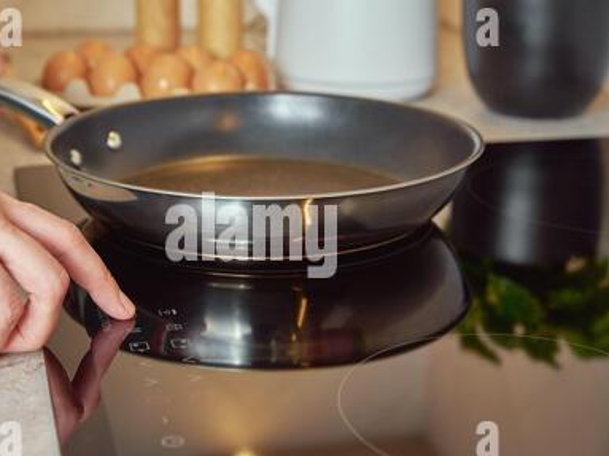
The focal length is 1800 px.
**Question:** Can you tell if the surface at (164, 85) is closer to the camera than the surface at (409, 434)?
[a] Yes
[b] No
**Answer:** [b]

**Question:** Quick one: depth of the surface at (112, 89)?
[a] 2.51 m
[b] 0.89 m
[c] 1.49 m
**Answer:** [c]

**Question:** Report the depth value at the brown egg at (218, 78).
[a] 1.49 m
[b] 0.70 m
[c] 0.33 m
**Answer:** [a]

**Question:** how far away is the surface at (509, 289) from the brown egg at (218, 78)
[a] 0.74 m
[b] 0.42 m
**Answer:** [b]

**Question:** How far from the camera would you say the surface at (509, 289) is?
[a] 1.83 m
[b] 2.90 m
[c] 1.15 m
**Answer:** [c]

